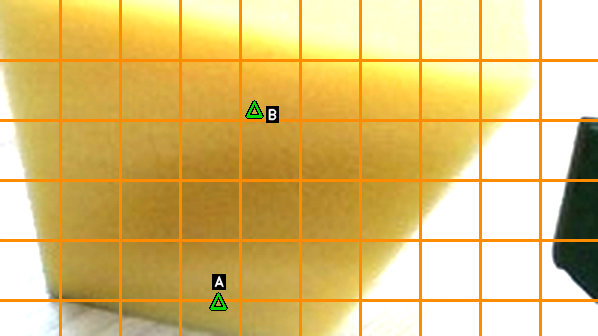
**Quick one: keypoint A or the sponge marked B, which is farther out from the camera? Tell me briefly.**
I think keypoint A.

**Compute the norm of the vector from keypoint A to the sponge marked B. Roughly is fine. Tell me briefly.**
Somewhere around 7 centimeters.

